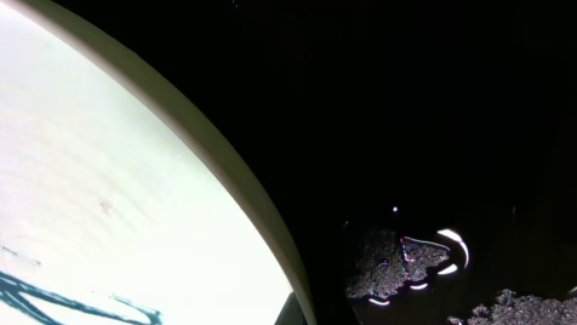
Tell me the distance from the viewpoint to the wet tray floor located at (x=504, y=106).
Roughly 0.068 metres.
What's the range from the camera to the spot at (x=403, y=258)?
0.089 metres.
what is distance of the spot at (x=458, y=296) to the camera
That's 0.090 metres.
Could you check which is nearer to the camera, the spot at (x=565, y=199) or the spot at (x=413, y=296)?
Pretty sure it's the spot at (x=565, y=199).
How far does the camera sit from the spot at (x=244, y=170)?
Depth: 0.088 metres.
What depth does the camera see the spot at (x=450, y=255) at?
Roughly 0.085 metres.
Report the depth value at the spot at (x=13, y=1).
Close to 0.089 metres.
